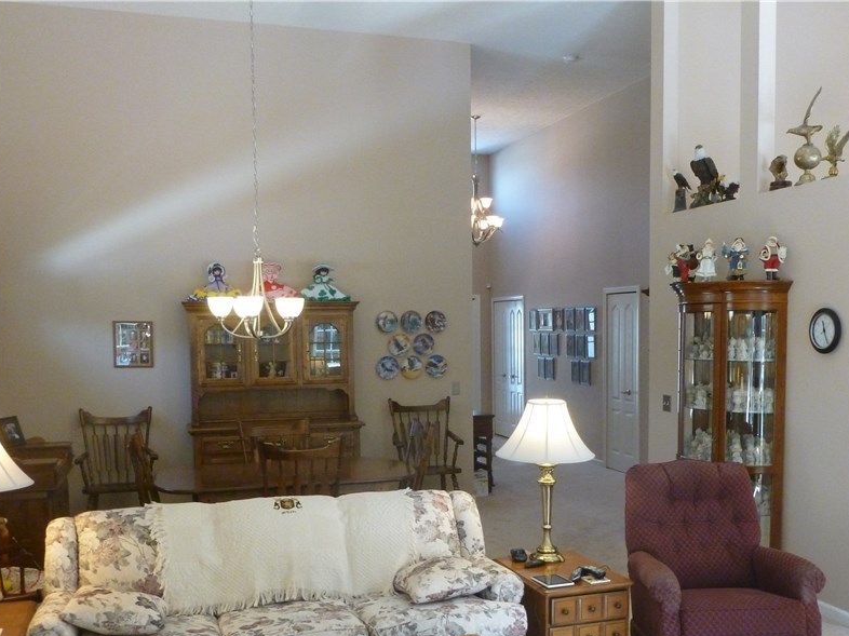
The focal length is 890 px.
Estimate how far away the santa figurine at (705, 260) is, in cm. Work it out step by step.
Endpoints: (707, 239), (705, 280)
Physical span ≈ 27.1 cm
Apparent span = sqrt((707 - 705)^2 + (280 - 239)^2) = 41 px
Distance = focal length * physical span / apparent span = 890 * 27.1 / 41 = 588.3 cm
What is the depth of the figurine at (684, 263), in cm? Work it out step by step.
Endpoints: (684, 243), (685, 282)
Physical span ≈ 24.1 cm
Apparent span = sqrt((685 - 684)^2 + (282 - 243)^2) = 39 px
Distance = focal length * physical span / apparent span = 890 * 24.1 / 39 = 550.0 cm
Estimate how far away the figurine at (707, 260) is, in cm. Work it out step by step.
Endpoints: (707, 239), (705, 280)
Physical span ≈ 27.1 cm
Apparent span = sqrt((707 - 705)^2 + (280 - 239)^2) = 41 px
Distance = focal length * physical span / apparent span = 890 * 27.1 / 41 = 588.3 cm
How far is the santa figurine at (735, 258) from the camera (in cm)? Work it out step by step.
Endpoints: (734, 239), (742, 279)
Physical span ≈ 25.7 cm
Apparent span = sqrt((742 - 734)^2 + (279 - 239)^2) = 41 px
Distance = focal length * physical span / apparent span = 890 * 25.7 / 41 = 557.9 cm
